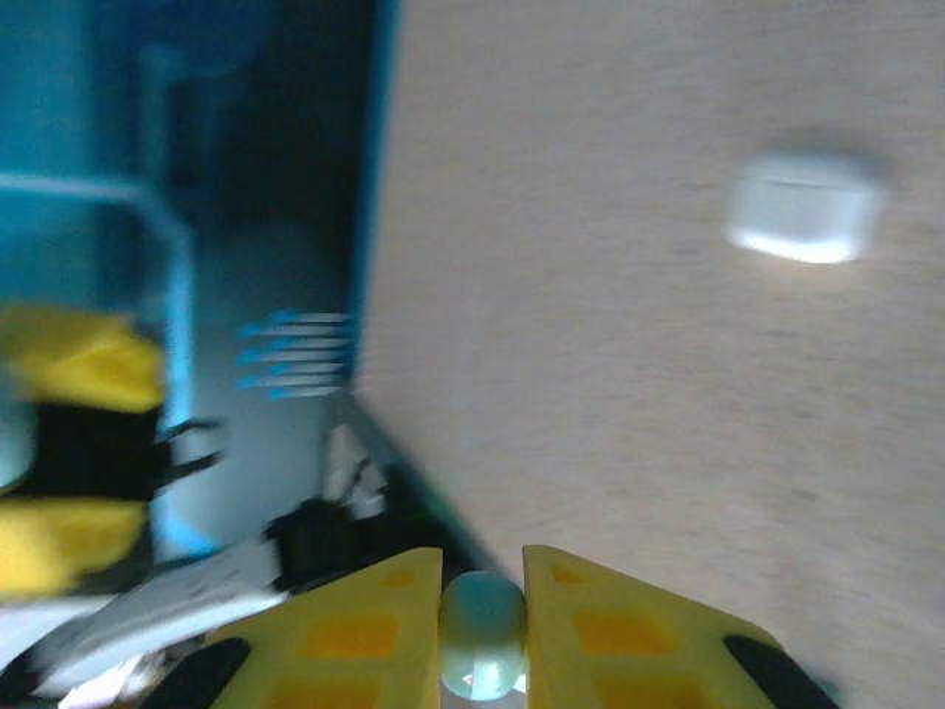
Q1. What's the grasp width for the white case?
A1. about 68 mm

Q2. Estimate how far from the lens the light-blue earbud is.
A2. about 86 mm

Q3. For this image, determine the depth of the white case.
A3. about 242 mm

